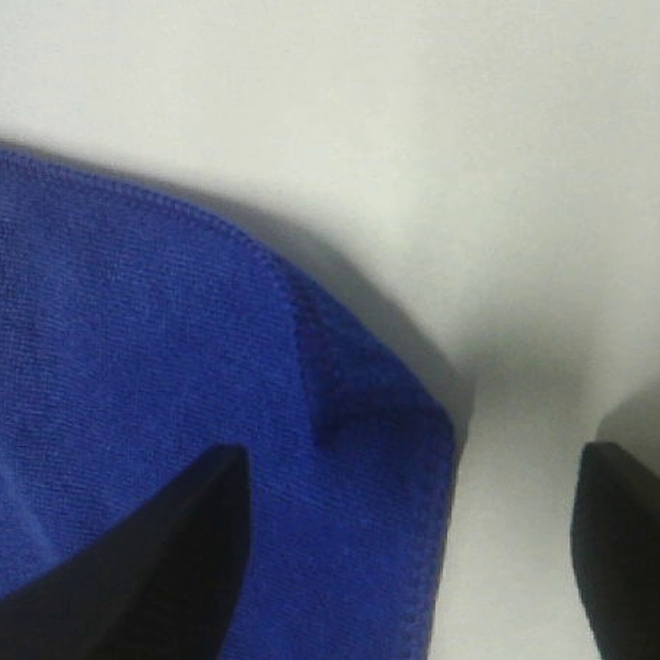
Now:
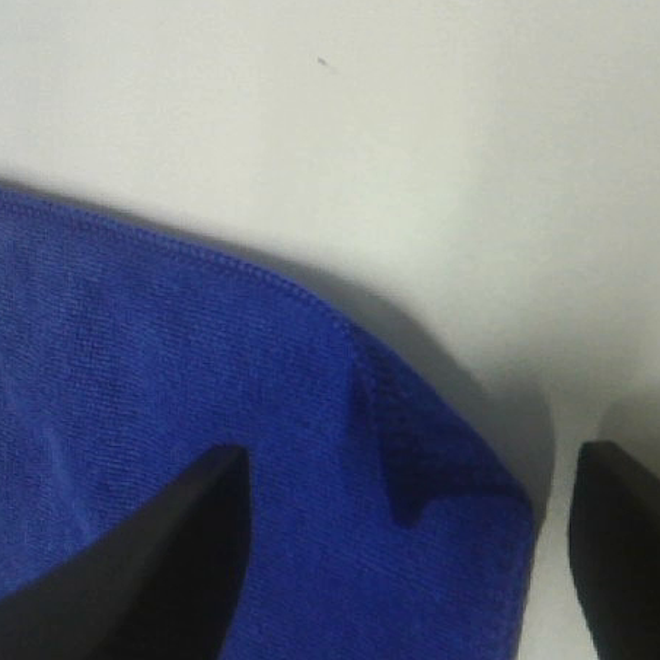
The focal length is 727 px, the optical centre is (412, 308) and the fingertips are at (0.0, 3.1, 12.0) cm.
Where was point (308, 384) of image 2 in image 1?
[232, 320]
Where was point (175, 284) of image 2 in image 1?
[92, 222]
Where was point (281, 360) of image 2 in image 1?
[204, 296]
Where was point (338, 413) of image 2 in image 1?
[264, 347]
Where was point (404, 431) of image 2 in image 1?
[326, 357]
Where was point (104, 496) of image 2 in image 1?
[25, 443]
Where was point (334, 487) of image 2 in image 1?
[261, 421]
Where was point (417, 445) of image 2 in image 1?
[339, 369]
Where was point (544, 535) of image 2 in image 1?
[466, 456]
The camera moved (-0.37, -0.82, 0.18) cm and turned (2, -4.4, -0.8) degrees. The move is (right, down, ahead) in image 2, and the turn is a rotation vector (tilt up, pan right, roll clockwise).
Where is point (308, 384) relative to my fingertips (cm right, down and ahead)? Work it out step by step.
Same point in image 1: (232, 320)
Lens distortion: small
Without the rotation = (232, 320) rotated by (-2, 4.4, 0.8) degrees = (290, 343)
Disparity in y = 343 - 384 = -41 px
Pixels from centre = 343 - 308 = 35 px
Depth = (focal length * move down - pixels from centre * move ahead) / disparity = (727 * (-0.82) - 35 * 0.18) / (-41) = (-596.14 - 6.3) / (-41) = -602.44 / (-41) = 14.7 cm
Right of the camera = (x - centre x) * depth / focal length = (308 - 412) * 14.7 / 727 = -2.1 cm
Down from the camera = (y - centre y) * depth / focal length = (384 - 308) * 14.7 / 727 = 1.5 cm
From the fingertips = (right, down, depth) - fingertips = (-2.1, 1.5, 14.7) - (0.0, 3.1, 12.0) = (-2.1, -1.6, 2.7) cm
Between the fingers? no
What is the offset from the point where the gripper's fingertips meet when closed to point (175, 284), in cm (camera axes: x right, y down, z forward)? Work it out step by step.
Same point in image 1: (92, 222)
Lens distortion: small
Without the rotation = (92, 222) rotated by (-2, 4.4, 0.8) degrees = (159, 246)
Disparity in y = 246 - 284 = -38 px
Pixels from centre = 246 - 308 = -62 px
Depth = (focal length * move down - pixels from centre * move ahead) / disparity = (727 * (-0.82) - (-62) * 0.18) / (-38) = (-596.14 - (-11.16)) / (-38) = -584.98 / (-38) = 15.4 cm
Right of the camera = (x - centre x) * depth / focal length = (175 - 412) * 15.4 / 727 = -5.0 cm
Down from the camera = (y - centre y) * depth / focal length = (284 - 308) * 15.4 / 727 = -0.5 cm
From the fingertips = (right, down, depth) - fingertips = (-5.0, -0.5, 15.4) - (0.0, 3.1, 12.0) = (-5.0, -3.6, 3.4) cm
Between the fingers? no
